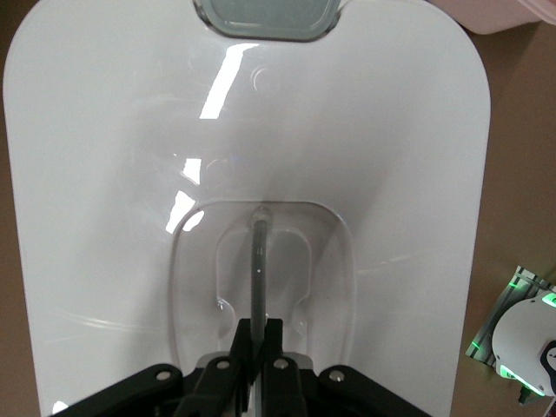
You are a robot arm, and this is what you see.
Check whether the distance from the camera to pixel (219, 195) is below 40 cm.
Yes
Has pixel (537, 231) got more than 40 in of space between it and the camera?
No
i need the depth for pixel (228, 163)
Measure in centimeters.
I'd estimate 18.4 cm.
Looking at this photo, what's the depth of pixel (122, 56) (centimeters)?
Estimated at 16.3 cm.
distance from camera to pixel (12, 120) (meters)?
I'd estimate 0.156 m.
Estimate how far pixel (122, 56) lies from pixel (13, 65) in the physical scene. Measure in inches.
Close to 1.8 in.
